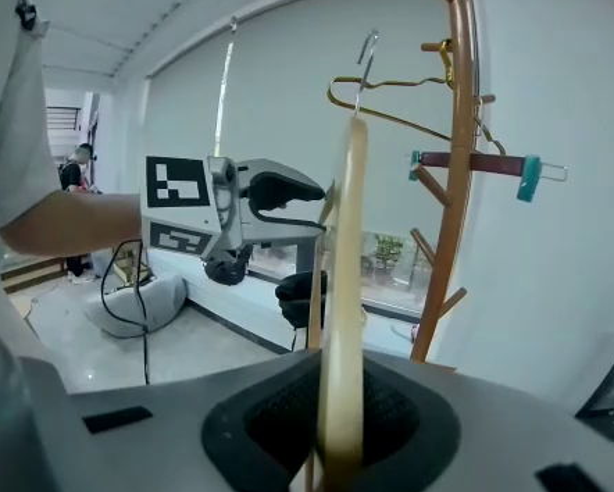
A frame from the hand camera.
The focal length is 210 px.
From this vantage point, how far off is the stand at pixel 457,148 in centimetres? Answer: 25.2 cm
What is the depth value of the surface at 271,299 in centimetres? Answer: 143.8 cm
Find the depth of the surface at 384,349. Use centimetres. Answer: 102.3 cm
Which of these is closer to the viewer: the surface at 385,330 or the surface at 441,88? Answer: the surface at 441,88
Which one's further back, the surface at 404,289 or the surface at 378,128? Answer: the surface at 404,289
